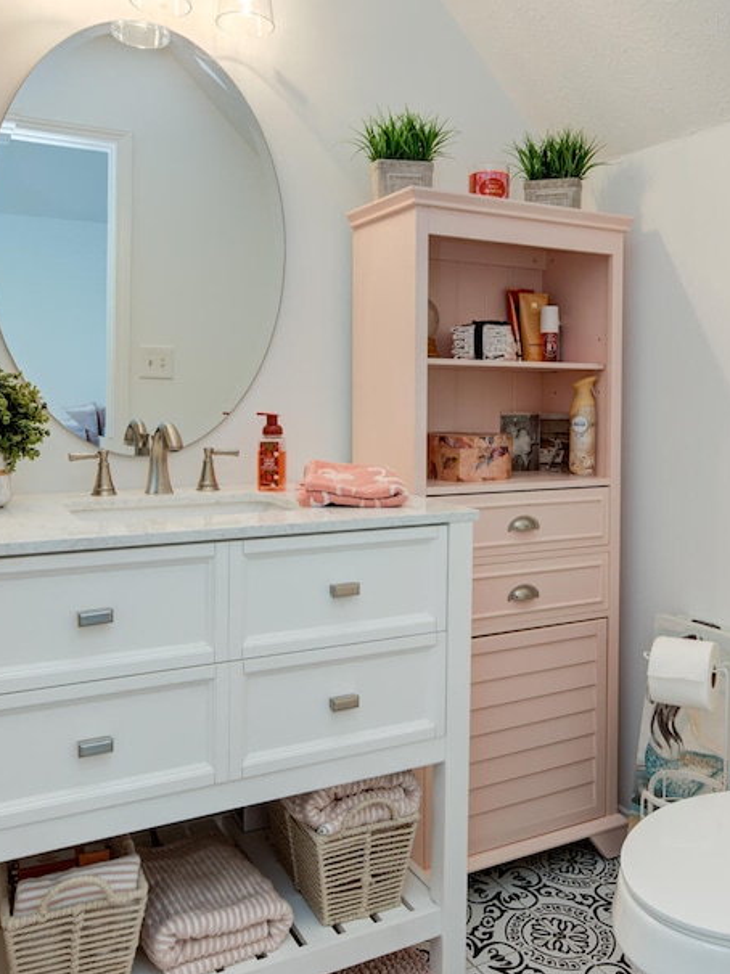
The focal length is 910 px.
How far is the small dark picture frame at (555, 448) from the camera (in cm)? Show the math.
Endpoints: (554, 416), (553, 472)
Physical size ≈ 15.5 cm
Size in the image = √((554 − 553)² + (472 − 416)²) = 56 px
Distance from the camera = focal length × physical size / size in the image = 910 × 15.5 / 56 = 251.9 cm
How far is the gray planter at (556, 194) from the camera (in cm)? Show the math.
Endpoints: (523, 193), (582, 193)
Physical size ≈ 15.1 cm
Size in the image = 582 − 523 = 59 px
Distance from the camera = focal length × physical size / size in the image = 910 × 15.1 / 59 = 232.9 cm
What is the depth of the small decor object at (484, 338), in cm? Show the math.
Endpoints: (450, 345), (517, 345)
Physical size ≈ 16.9 cm
Size in the image = 517 − 450 = 67 px
Distance from the camera = focal length × physical size / size in the image = 910 × 16.9 / 67 = 229.5 cm
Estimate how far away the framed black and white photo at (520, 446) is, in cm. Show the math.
Endpoints: (518, 413), (518, 472)
Physical size ≈ 16.5 cm
Size in the image = 472 − 413 = 59 px
Distance from the camera = focal length × physical size / size in the image = 910 × 16.5 / 59 = 254.5 cm
